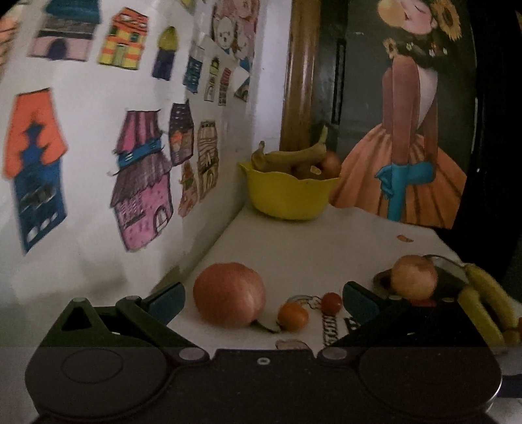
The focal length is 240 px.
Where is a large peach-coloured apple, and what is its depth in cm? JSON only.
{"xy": [229, 304], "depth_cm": 19.5}
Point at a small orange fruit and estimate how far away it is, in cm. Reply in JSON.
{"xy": [292, 317], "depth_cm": 21.1}
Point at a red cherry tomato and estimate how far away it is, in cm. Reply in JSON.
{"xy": [331, 302], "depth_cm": 23.9}
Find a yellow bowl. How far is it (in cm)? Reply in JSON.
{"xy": [289, 193], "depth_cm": 43.5}
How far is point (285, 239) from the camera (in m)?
0.41
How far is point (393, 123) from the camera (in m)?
0.71
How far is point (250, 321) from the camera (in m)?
0.21
